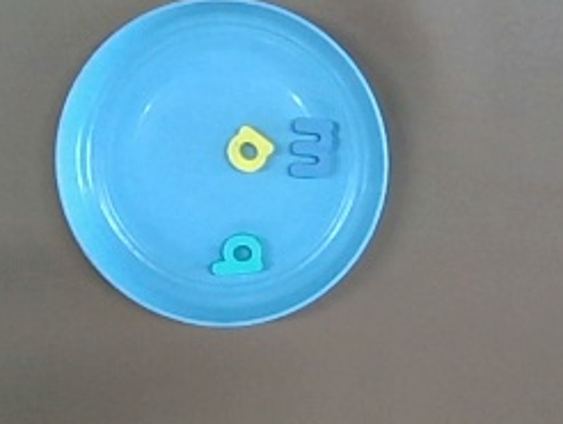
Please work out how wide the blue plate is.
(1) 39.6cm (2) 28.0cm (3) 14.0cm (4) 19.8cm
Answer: 4
